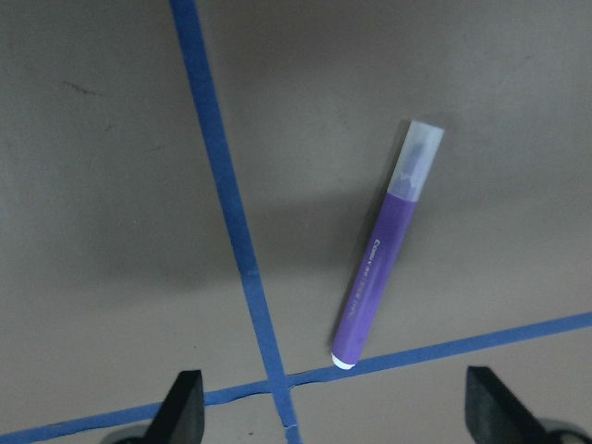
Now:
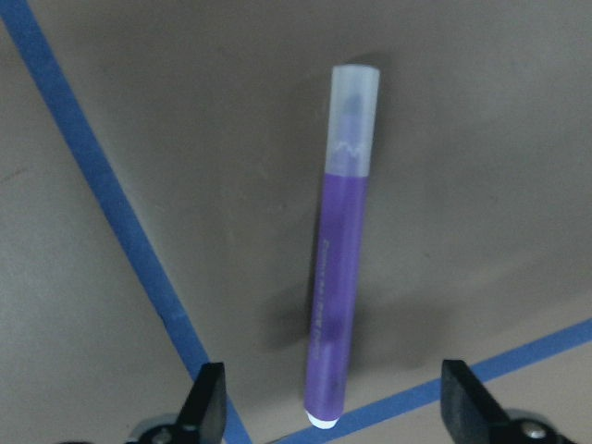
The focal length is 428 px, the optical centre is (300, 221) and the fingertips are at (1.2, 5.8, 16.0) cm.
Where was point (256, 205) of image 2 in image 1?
[328, 202]
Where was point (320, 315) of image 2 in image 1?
[360, 291]
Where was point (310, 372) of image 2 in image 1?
[342, 329]
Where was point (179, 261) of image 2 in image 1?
[262, 234]
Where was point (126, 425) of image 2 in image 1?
[194, 346]
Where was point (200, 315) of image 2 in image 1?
[268, 274]
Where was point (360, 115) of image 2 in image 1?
[422, 158]
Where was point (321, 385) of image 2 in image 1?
[350, 339]
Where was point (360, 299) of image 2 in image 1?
[390, 283]
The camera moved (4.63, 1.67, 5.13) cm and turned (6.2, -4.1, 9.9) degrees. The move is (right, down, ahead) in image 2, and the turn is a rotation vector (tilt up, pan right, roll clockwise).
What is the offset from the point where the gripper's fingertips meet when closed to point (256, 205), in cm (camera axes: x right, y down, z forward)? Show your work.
Same point in image 1: (328, 202)
Lens distortion: small
Corrected for the turn = (328, 202) rotated by (-6.2, 4.1, -9.9) degrees = (359, 241)
Disparity in x = 359 - 256 = 103 px
Pixels from centre = 359 - 300 = 59 px
Depth = (focal length * move right - pixels from centre * move ahead) / disparity = (428 * 4.63 - 59 * 5.13) / 103 = (1981.64 - 302.67) / 103 = 1678.97 / 103 = 16.3 cm
Right of the camera = (x - centre x) * depth / focal length = (256 - 300) * 16.3 / 428 = -1.7 cm
Down from the camera = (y - centre y) * depth / focal length = (205 - 221) * 16.3 / 428 = -0.6 cm
From the fingertips = (right, down, depth) - fingertips = (-1.7, -0.6, 16.3) - (1.2, 5.8, 16.0) = (-2.9, -6.4, 0.3) cm
Would the fingertips close on that exact spot? no
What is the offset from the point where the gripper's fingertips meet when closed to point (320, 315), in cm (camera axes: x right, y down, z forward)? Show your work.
Same point in image 1: (360, 291)
Lens distortion: small
Corrected for the turn = (360, 291) rotated by (-6.2, 4.1, -9.9) degrees = (409, 326)
Disparity in x = 409 - 320 = 89 px
Pixels from centre = 409 - 300 = 109 px
Depth = (focal length * move right - pixels from centre * move ahead) / disparity = (428 * 4.63 - 109 * 5.13) / 89 = (1981.64 - 559.17) / 89 = 1422.47 / 89 = 16.0 cm
Right of the camera = (x - centre x) * depth / focal length = (320 - 300) * 16.0 / 428 = 0.7 cm
Down from the camera = (y - centre y) * depth / focal length = (315 - 221) * 16.0 / 428 = 3.5 cm
From the fingertips = (right, down, depth) - fingertips = (0.7, 3.5, 16.0) - (1.2, 5.8, 16.0) = (-0.5, -2.3, 0.0) cm
Would the fingertips close on that exact spot? no
